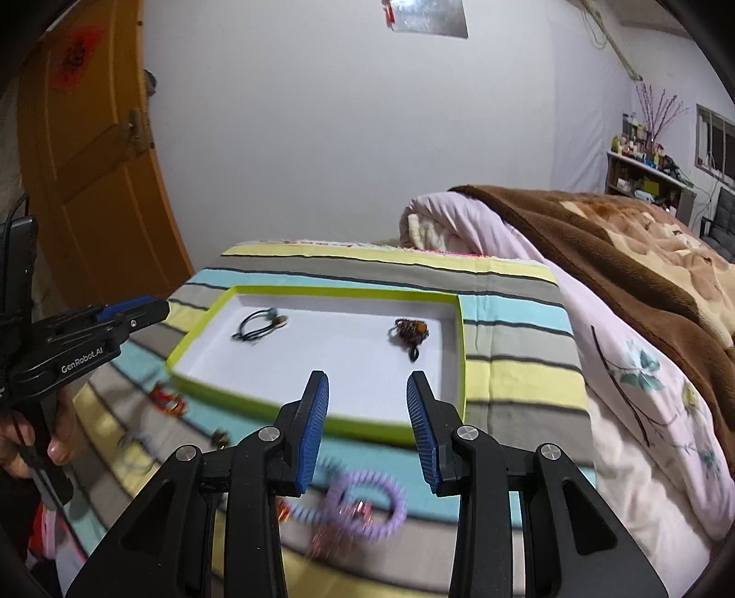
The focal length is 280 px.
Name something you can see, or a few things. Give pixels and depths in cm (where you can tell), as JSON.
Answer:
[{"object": "purple spiral hair tie", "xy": [368, 502]}, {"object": "teal bead", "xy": [272, 313], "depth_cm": 32.0}, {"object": "orange door", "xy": [92, 160]}, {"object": "brown blanket", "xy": [597, 238], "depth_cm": 42.7}]

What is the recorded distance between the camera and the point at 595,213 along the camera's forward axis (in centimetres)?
57.7

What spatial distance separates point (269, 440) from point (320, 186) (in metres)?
1.290

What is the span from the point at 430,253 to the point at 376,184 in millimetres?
971

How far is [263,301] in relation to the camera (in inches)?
13.45

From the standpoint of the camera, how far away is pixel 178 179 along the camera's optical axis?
101.6 cm

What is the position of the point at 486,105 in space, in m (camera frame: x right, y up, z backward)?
(0.611, 1.025, -1.056)

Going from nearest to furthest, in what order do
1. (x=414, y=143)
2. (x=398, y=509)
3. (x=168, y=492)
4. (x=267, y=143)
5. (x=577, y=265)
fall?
1. (x=168, y=492)
2. (x=398, y=509)
3. (x=577, y=265)
4. (x=267, y=143)
5. (x=414, y=143)

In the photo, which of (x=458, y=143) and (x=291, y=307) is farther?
(x=458, y=143)

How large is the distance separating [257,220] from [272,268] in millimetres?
952

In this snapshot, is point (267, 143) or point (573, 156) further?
point (573, 156)

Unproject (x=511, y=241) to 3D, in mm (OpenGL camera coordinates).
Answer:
(273, 127, -470)

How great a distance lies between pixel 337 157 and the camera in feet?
3.720

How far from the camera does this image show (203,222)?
1.177m

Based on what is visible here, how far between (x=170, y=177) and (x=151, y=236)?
1.252ft

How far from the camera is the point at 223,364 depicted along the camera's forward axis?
0.892 ft

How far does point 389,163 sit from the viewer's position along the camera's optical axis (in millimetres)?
1190

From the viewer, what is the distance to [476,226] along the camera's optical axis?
1.735ft
